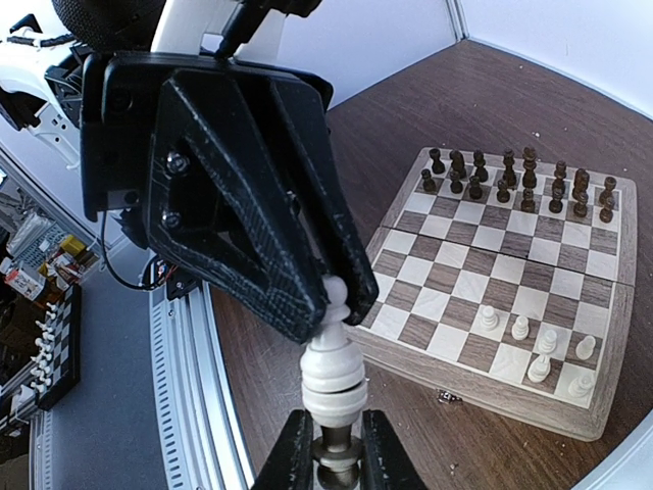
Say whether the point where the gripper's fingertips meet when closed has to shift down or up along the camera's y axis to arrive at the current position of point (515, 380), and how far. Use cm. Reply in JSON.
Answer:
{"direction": "down", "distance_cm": 6.0}

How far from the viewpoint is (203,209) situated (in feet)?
0.356

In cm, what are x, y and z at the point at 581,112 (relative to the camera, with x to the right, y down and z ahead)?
(38.0, -19.7, 40.7)

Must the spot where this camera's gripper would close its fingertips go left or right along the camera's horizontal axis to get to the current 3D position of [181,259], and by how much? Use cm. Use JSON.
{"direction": "left", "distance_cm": 5.1}

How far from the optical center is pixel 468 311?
30.0 centimetres

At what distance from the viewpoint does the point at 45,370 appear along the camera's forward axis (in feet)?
1.671

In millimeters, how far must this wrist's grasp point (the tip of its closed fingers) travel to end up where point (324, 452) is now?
10

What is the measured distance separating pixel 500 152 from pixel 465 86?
0.653 ft

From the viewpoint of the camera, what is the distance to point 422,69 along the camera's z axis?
0.639m

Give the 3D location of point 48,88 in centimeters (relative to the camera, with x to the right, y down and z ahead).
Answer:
(-21.1, -11.5, 18.0)

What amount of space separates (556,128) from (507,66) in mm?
215

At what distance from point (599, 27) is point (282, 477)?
651 millimetres

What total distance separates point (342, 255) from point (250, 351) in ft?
1.158

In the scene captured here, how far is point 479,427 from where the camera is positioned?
0.254m

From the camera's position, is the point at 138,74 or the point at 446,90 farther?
the point at 446,90

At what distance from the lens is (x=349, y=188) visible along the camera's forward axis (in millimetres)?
503

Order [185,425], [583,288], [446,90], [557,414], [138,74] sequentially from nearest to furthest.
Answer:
[138,74] < [557,414] < [583,288] < [185,425] < [446,90]

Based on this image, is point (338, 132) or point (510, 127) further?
point (338, 132)

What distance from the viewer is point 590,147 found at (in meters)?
0.367

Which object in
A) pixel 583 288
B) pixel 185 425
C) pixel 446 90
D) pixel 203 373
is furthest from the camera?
pixel 446 90

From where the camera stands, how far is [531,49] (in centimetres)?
53.7

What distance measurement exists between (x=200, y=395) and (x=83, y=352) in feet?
1.183

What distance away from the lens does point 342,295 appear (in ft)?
0.271

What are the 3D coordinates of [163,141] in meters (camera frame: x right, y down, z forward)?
(-0.050, -0.030, 0.092)

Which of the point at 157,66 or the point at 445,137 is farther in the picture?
the point at 445,137

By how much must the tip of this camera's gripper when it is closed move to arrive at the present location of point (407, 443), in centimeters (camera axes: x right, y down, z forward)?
(6.7, 12.7, 17.9)

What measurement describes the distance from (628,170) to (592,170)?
5.3cm
